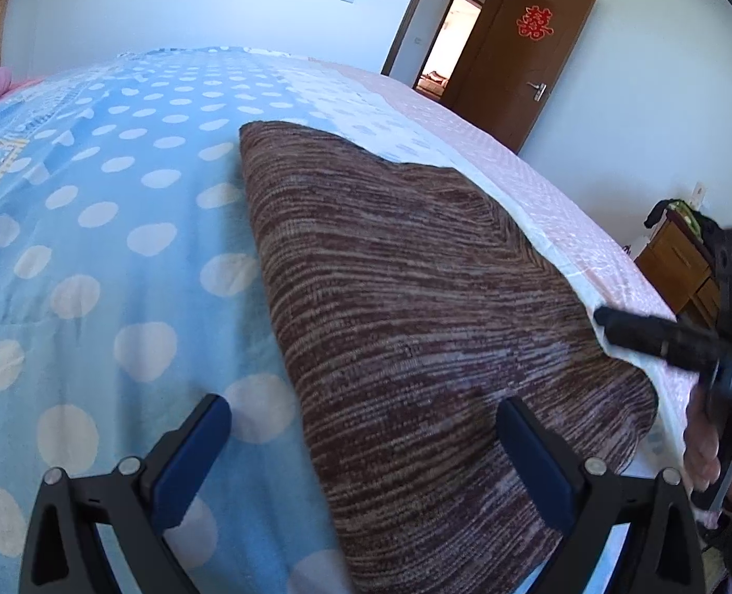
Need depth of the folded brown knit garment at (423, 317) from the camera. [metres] Approx. 0.128 metres.
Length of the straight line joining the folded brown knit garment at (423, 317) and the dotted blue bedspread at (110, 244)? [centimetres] Approx. 16.9 centimetres.
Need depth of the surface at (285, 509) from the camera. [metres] Approx. 0.086 metres.
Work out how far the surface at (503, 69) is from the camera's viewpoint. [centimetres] Approx. 180.6 centimetres.
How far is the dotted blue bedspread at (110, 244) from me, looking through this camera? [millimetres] Approx. 134 millimetres.
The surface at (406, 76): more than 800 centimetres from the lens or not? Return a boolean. False
